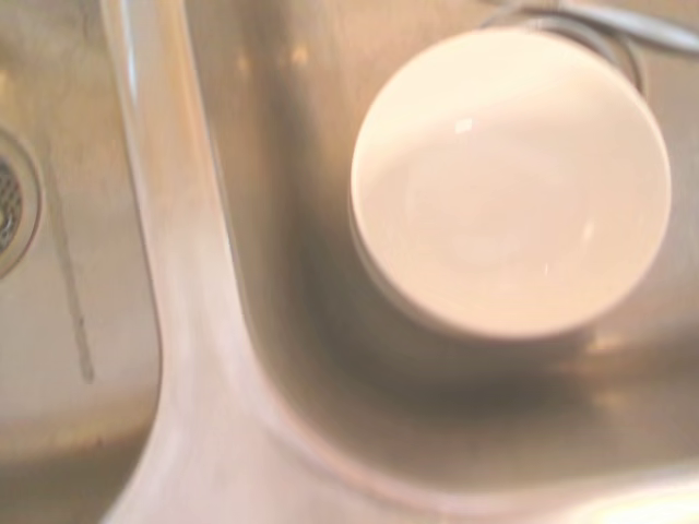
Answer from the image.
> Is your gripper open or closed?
Can't tell; the gripper isn't visible.
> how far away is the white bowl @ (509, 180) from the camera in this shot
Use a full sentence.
From where the picture was taken, the white bowl @ (509, 180) is about 313 mm away.
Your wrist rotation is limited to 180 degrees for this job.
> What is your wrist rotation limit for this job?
180 degrees
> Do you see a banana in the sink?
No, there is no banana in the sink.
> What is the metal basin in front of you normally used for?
Washing dishes
